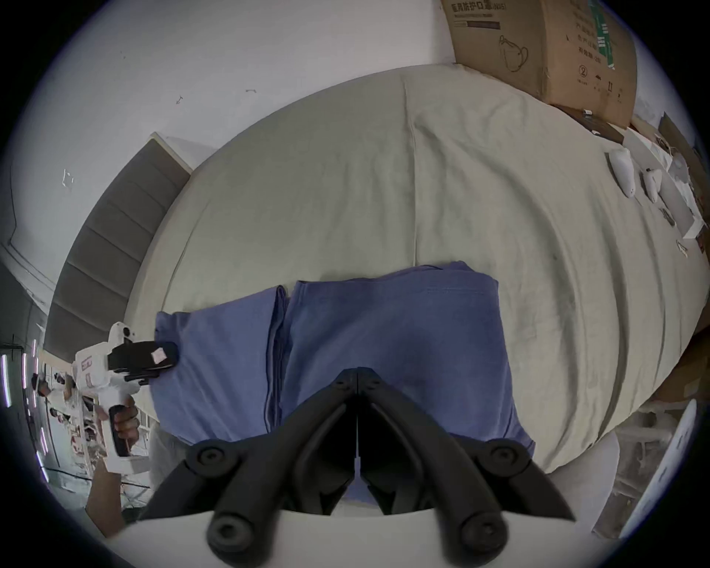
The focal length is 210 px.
line length the point at <206, 284> to the point at <529, 369> (metres)	0.406
closer one (the point at <492, 287>, the point at <206, 284>)	point at <492, 287>
depth at the point at <529, 369> (metres)	0.112
nearest to cam (the point at <388, 406>|the point at <212, 420>)	point at <388, 406>
depth of the point at <284, 401> (metres)	0.158
